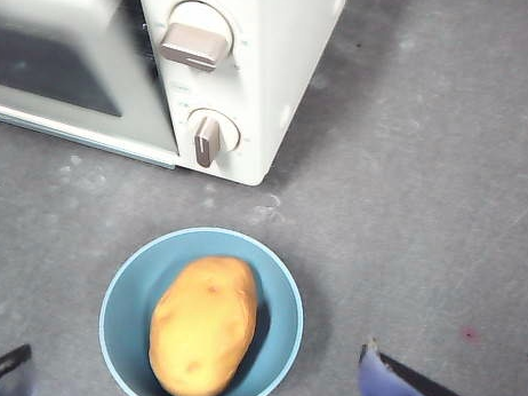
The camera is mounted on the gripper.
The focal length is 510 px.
If the robot shifts sideways to the camera's left, does it go away from or toward the blue bowl at column 146, row 275? Answer: toward
Which border of the frame, right or left, lies furthest from the blue bowl at column 146, row 275? Answer: right
